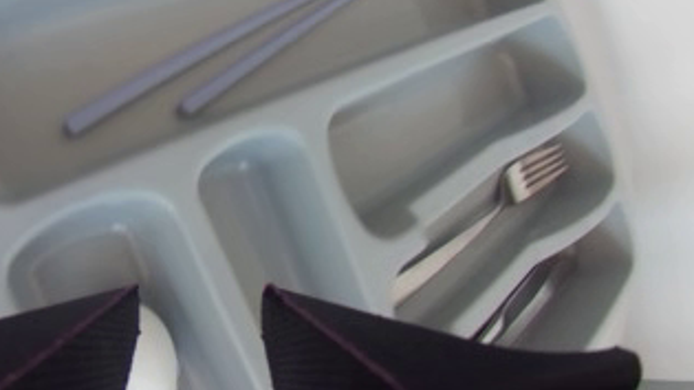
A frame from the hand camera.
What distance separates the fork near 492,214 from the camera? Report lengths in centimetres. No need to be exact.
30
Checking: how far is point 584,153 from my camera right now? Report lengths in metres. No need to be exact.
0.32
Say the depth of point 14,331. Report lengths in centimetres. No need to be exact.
6
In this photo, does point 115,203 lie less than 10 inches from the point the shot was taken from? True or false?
True
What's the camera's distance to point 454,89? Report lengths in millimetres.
298
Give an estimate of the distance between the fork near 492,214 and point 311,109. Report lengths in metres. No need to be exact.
0.17
